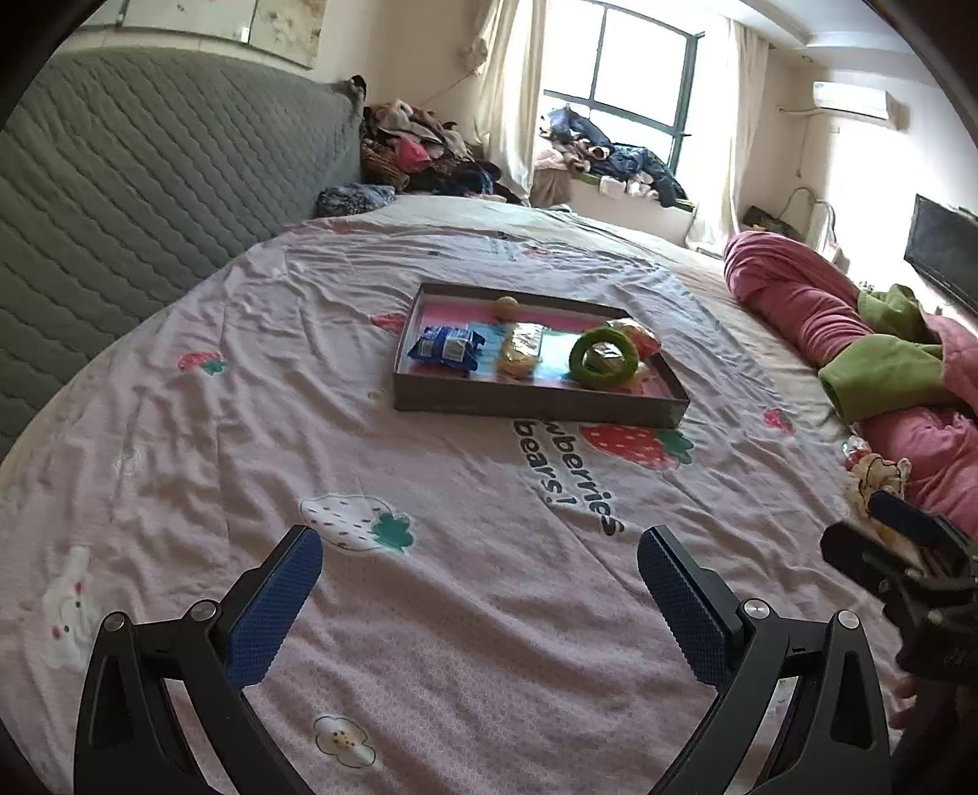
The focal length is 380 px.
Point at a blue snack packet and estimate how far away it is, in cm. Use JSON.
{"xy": [450, 346], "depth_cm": 38.2}
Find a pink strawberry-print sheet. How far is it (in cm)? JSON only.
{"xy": [480, 638], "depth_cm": 18.4}
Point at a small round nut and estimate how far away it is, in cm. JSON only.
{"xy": [507, 304], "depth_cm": 49.0}
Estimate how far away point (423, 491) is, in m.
0.269
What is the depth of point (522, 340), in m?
0.406
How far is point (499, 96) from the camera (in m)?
1.830
